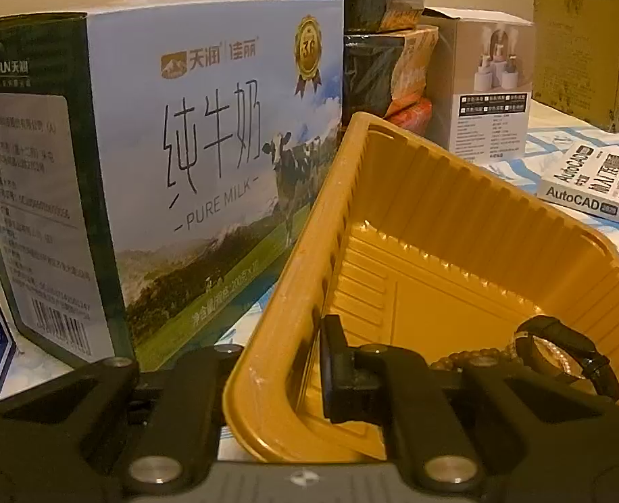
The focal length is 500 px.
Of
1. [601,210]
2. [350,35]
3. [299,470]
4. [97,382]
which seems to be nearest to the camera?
[299,470]

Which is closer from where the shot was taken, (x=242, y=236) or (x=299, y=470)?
(x=299, y=470)

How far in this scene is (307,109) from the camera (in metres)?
0.358

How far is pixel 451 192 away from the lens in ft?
1.067

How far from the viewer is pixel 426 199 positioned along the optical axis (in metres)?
0.328

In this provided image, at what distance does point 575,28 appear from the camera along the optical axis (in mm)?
792

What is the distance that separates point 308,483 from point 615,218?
508mm

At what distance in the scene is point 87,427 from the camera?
70mm

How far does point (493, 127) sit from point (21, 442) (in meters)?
0.611

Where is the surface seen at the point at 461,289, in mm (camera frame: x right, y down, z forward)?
(99, 26, 319)

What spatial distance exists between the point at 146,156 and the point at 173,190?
0.028 metres

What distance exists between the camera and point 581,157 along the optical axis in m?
0.568

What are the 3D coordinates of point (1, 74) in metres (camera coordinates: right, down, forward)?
(-0.146, -0.080, 0.194)

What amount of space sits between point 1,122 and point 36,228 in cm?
5.7

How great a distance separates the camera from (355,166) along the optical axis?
23.8 cm

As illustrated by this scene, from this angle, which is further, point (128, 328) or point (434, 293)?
point (434, 293)

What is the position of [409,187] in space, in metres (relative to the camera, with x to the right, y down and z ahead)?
(0.066, -0.042, 0.326)

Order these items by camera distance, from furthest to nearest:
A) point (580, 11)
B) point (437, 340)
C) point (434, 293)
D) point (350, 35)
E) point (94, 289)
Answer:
point (580, 11)
point (350, 35)
point (434, 293)
point (437, 340)
point (94, 289)

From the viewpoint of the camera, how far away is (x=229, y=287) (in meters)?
0.311

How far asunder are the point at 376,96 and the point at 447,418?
1.358 ft

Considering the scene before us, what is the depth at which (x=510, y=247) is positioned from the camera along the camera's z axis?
332mm

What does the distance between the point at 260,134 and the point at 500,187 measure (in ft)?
0.536

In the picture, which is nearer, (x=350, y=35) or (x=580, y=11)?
(x=350, y=35)
